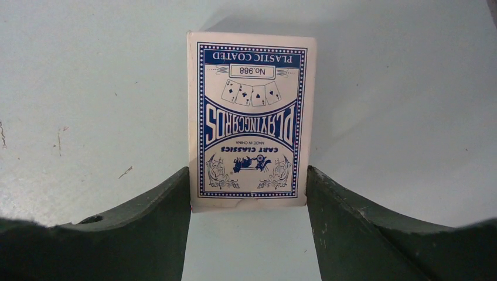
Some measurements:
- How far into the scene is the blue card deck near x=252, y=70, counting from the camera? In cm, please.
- 10.6 cm.
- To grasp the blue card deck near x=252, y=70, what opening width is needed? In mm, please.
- roughly 54 mm
